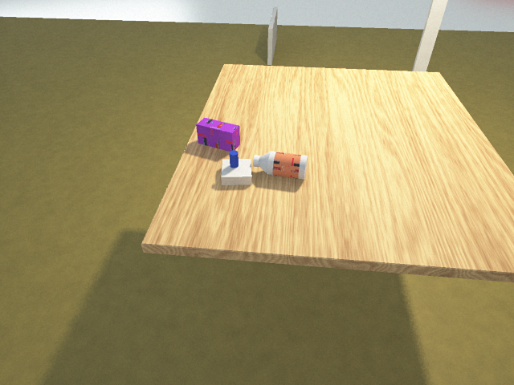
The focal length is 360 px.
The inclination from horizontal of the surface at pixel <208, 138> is 90 degrees.
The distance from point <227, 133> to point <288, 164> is 208 mm.
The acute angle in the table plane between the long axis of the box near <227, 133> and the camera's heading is 66 degrees.
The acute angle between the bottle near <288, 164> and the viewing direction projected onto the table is 77 degrees.
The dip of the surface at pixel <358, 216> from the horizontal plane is 0 degrees.
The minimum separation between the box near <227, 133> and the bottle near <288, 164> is 94 mm.
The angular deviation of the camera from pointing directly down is 50 degrees.
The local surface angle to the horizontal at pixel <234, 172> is 1 degree.
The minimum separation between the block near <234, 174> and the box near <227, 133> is 68 mm.
